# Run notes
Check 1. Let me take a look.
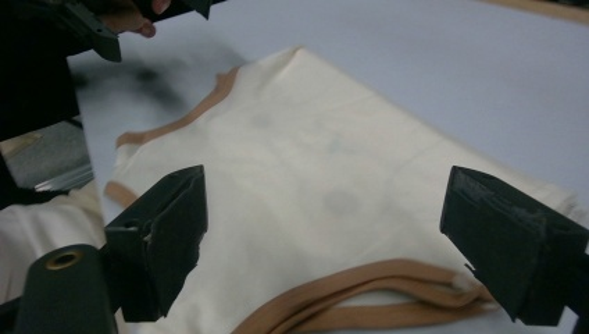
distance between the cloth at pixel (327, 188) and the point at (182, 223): 143 mm.
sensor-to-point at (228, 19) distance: 456 mm.
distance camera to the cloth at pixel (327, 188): 212 mm.
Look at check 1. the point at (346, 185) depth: 211 mm.
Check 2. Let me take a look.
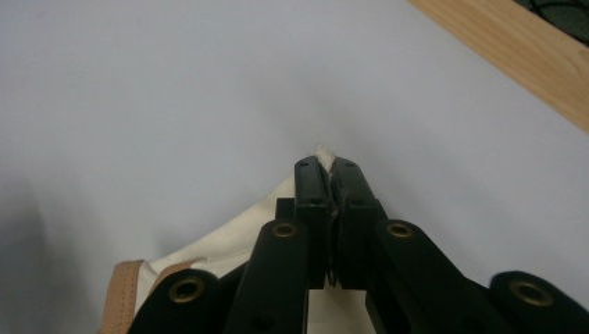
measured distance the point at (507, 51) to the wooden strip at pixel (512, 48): 7 mm.
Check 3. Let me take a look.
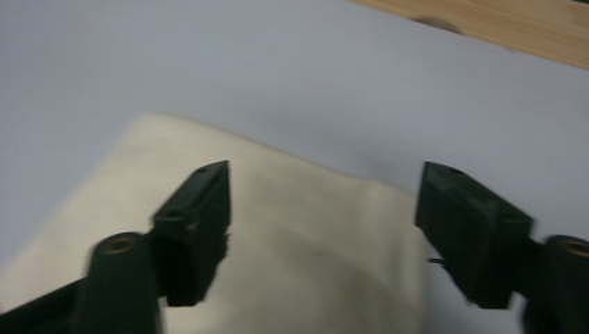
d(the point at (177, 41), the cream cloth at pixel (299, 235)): 158 mm.
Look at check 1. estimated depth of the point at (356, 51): 342 mm.
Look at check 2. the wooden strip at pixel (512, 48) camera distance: 241 mm.
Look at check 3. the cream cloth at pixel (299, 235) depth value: 137 mm.
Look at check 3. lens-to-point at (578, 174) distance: 143 mm.
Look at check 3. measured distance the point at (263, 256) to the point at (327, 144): 66 mm.
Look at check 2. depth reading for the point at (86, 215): 163 mm.
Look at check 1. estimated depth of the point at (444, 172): 210 mm.
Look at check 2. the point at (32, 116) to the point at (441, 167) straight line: 255 mm.
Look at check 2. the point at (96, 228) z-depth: 160 mm.
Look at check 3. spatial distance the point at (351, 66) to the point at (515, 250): 144 mm.
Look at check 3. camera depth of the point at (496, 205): 70 mm.
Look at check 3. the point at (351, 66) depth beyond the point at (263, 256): 51 mm.
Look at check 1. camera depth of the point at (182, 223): 78 mm.
